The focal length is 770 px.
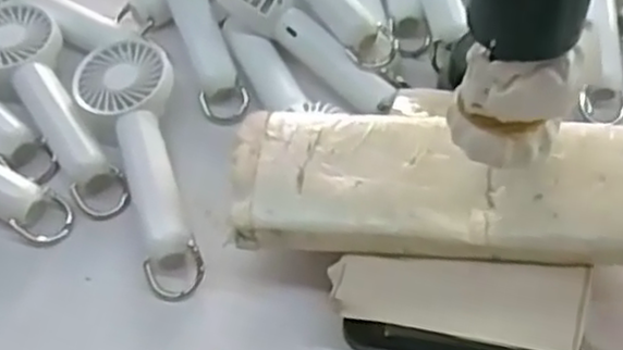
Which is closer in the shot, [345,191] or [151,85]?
[345,191]

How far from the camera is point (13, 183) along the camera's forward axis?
1.406ft

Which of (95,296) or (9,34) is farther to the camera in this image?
(9,34)

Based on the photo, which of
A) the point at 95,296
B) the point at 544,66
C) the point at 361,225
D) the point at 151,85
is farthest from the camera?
the point at 151,85

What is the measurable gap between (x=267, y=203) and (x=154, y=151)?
0.097m

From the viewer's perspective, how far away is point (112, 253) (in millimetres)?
426

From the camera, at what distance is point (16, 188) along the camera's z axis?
42.7cm

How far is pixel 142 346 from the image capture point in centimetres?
39.5

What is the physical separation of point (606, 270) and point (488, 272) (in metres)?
0.062

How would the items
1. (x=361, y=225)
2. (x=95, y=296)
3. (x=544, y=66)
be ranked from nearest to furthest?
(x=544, y=66)
(x=361, y=225)
(x=95, y=296)

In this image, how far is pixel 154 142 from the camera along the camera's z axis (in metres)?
0.444

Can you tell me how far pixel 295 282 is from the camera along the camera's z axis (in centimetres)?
39.8

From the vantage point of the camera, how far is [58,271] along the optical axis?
0.423m

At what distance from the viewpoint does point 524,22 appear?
0.873ft

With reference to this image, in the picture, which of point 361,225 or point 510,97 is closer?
point 510,97

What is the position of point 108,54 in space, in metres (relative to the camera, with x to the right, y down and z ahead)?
(-0.123, -0.074, 0.479)

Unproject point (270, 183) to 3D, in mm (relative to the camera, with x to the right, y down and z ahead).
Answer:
(-20, 4, 382)

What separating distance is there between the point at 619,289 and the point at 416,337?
0.105 m

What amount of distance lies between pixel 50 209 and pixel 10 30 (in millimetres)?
130

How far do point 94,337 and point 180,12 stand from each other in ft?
0.702

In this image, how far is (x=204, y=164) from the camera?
460 millimetres

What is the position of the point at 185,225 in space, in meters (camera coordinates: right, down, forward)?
(-0.068, 0.027, 0.424)
